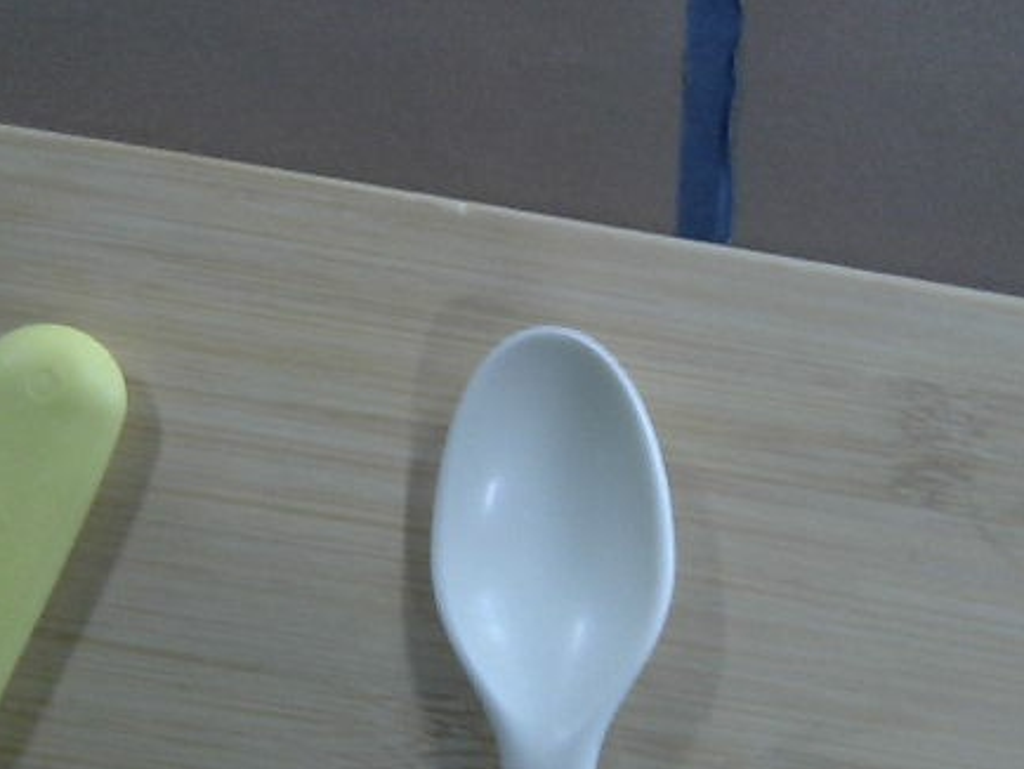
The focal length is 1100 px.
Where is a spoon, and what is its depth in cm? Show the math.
Location: (553, 553)
Endpoints: (444, 623), (661, 623)
Size in the image = 661 - 444 = 217 px
Real size ≈ 3.0 cm
Distance from the camera = focal length × real size / size in the image = 1100 × 3.0 / 217 = 15.2 cm
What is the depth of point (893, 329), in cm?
17.0
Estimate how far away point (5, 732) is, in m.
0.158
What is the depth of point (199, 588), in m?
0.161
